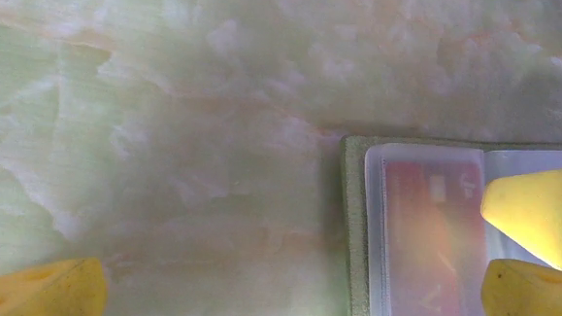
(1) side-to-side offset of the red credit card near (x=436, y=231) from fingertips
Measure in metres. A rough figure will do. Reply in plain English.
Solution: I need to move sideways to line up with the red credit card near (x=436, y=231), and the move is 0.06 m right.
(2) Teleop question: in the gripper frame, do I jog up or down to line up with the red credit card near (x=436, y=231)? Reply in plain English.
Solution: To aim directly at the red credit card near (x=436, y=231), the end effector must shift, in its own frame, down.
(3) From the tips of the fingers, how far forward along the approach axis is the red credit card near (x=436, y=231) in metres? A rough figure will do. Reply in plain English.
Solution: Measured along the approach axis, the fingertips are short of the red credit card near (x=436, y=231) by 0.05 m.
